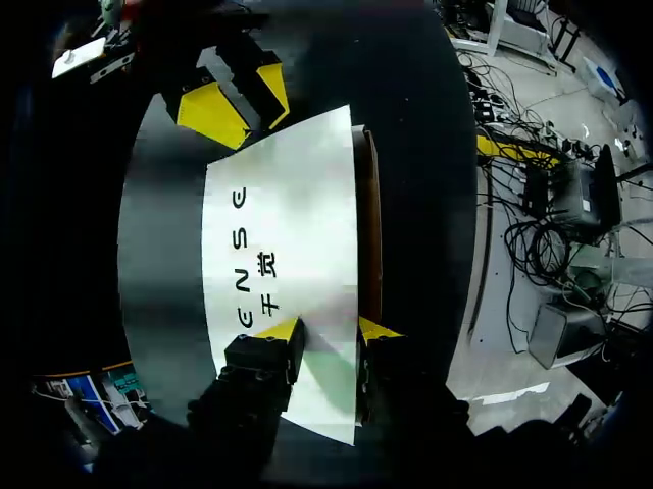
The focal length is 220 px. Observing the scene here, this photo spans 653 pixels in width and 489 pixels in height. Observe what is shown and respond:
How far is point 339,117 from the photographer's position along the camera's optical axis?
98 mm

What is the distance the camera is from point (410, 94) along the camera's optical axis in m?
0.14

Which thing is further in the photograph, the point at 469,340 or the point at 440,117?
the point at 469,340

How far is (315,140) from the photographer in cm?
10.3

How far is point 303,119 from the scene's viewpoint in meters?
0.17

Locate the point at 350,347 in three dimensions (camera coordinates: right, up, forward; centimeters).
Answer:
(1.0, -5.0, 9.0)

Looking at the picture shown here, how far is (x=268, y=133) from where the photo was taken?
0.597 feet

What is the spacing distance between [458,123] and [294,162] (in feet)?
0.43

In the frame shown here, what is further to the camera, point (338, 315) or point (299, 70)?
point (299, 70)

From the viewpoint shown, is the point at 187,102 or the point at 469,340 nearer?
the point at 187,102

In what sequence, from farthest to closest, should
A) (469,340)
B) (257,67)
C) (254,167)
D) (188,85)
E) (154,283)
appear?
1. (469,340)
2. (154,283)
3. (254,167)
4. (257,67)
5. (188,85)

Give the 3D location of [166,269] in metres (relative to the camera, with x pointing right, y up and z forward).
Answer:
(-0.225, -0.042, 0.238)

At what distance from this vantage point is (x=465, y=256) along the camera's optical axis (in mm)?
127

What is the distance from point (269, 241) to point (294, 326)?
4.7 cm

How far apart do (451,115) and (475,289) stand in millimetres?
788

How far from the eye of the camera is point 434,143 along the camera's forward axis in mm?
135

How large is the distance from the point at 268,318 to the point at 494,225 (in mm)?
859

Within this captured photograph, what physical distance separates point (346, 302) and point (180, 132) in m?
0.34

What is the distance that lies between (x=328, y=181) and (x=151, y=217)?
33.2cm

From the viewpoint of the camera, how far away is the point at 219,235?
0.14 metres

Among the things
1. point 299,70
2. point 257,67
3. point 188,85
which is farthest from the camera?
point 299,70

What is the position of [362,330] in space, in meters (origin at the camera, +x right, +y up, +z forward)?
(0.016, -0.042, 0.091)

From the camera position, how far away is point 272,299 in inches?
4.41
